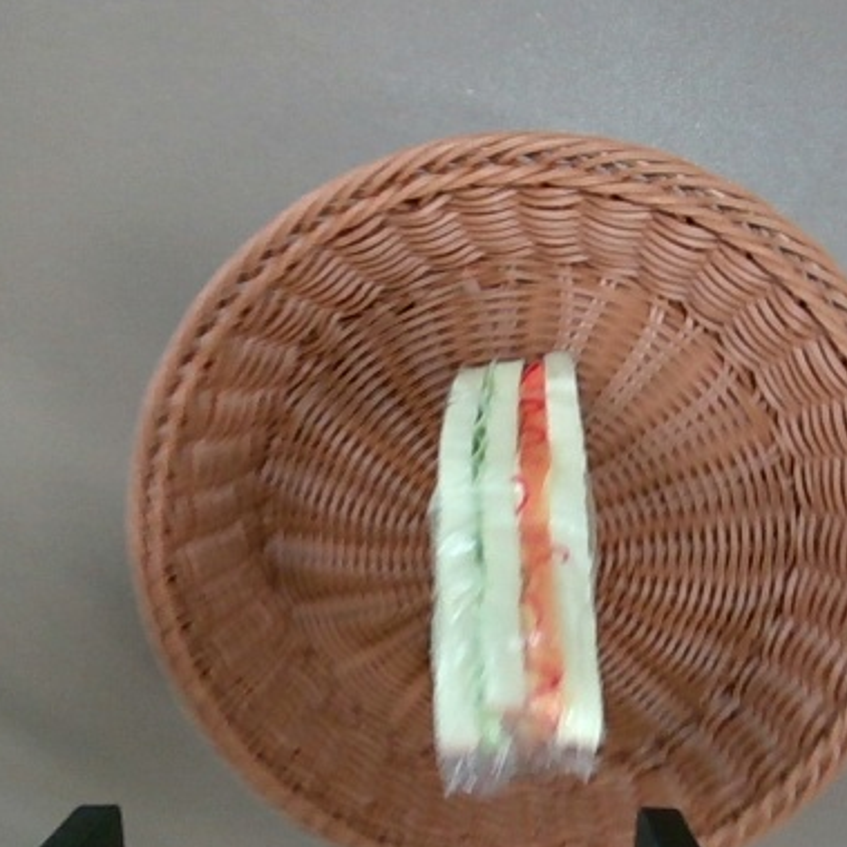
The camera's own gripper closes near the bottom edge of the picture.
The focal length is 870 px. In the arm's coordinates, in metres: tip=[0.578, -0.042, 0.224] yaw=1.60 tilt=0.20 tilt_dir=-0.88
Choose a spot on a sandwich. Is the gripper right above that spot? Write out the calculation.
Sandwich: at (515, 575)
Where the gripper would land: (467, 608)
Error right in the picture ≈ 0.014 m
Error up in the picture ≈ 0.008 m
Picture right, in the arm's axes = (cos(yaw), sin(yaw)) = (cos(1.60), sin(1.60)) = (-0.029, 1.000)
Picture up, in the arm's axes = (-sin(yaw), cos(yaw)) = (-1.000, -0.029)
Move = error right * picture right + error up * picture up = 0.014 * (-0.029, 1.000) + 0.008 * (-1.000, -0.029) = (-0.008, 0.014) m
Goal = tip + move = (0.578, -0.042) + (-0.008, 0.014) = (0.570, -0.028) m
Length of the move = sqrt((-0.008)^2 + 0.014^2) = 0.016 m
Lined up (within 0.02 m)? 0.016 < 0.02, so yes
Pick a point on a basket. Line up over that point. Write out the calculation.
Basket: at (267, 555)
Where the gripper would land: (467, 608)
Error right in the picture ≈ -0.101 m
Error up in the picture ≈ -0.016 m (as if seen from straight overhead; perspective puts the point's pixel above the landing spot)
Picture right, in the arm's axes = (cos(yaw), sin(yaw)) = (cos(1.60), sin(1.60)) = (-0.029, 1.000)
Picture up, in the arm's axes = (-sin(yaw), cos(yaw)) = (-1.000, -0.029)
Move = error right * picture right + error up * picture up = -0.101 * (-0.029, 1.000) + (-0.016) * (-1.000, -0.029) = (0.019, -0.101) m
Goal = tip + move = (0.578, -0.042) + (0.019, -0.101) = (0.597, -0.143) m
Length of the move = sqrt(0.019^2 + (-0.101)^2) = 0.103 m
Lined up before moving (within 0.02 m)? 0.103 >= 0.02, so no
